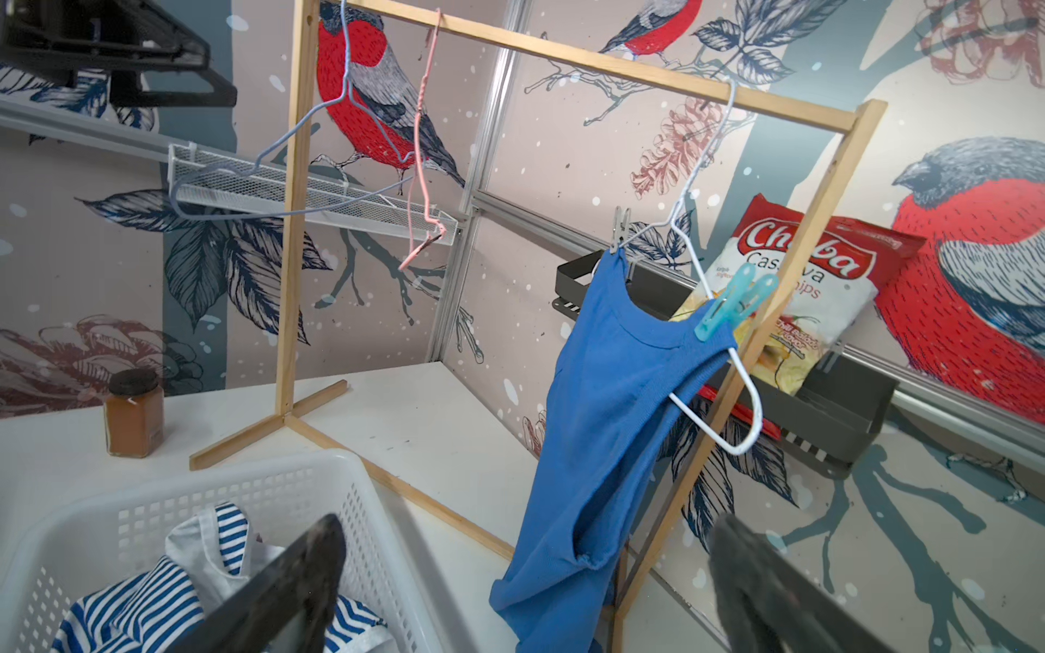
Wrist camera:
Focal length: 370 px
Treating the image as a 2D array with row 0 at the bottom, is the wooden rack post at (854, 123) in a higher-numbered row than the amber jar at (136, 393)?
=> yes
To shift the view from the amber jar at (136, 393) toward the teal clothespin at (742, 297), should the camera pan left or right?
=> right
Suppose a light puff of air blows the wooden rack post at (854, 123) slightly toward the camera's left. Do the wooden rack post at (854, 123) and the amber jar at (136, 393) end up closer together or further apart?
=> closer together
